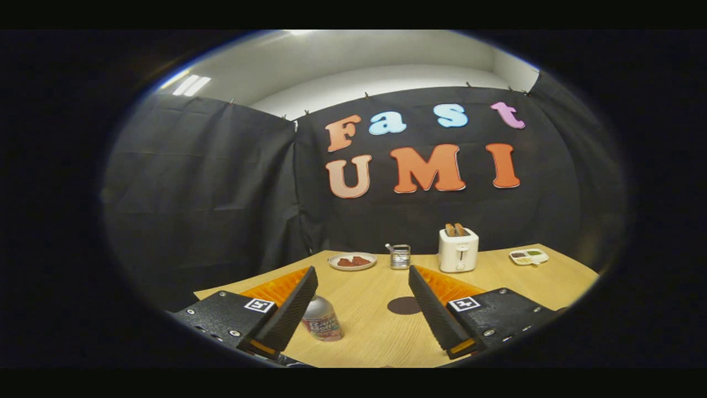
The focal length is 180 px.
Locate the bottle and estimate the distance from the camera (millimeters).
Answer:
(321, 325), 249 millimeters

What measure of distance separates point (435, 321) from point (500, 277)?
577 mm

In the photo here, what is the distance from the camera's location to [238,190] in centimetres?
99.1

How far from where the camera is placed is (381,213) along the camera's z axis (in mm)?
1064

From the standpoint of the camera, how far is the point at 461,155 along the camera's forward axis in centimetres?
81.1

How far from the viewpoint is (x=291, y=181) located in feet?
4.462

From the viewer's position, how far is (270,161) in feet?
3.939

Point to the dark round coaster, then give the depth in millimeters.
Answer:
[403,304], 408 millimeters

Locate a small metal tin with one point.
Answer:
(399,256)

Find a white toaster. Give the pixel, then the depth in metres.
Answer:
[458, 250], 0.522 metres

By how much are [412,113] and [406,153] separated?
1.010 feet

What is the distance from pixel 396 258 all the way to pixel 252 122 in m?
1.405

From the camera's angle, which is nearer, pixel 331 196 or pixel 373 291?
pixel 373 291

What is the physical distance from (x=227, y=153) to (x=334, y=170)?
76.8cm

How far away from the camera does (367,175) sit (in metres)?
1.097

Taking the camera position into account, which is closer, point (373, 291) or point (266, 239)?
point (373, 291)

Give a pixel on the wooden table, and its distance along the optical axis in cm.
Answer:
(376, 337), 28.0 cm

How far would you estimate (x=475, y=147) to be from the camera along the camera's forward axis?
0.767 meters

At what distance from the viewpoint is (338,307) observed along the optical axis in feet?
1.437

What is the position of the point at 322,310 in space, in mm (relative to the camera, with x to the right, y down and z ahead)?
(-59, 200, 251)

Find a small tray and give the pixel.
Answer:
(528, 256)

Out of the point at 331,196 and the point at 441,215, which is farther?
the point at 331,196

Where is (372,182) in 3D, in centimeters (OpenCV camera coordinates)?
(9.0, -16.5, 108.3)
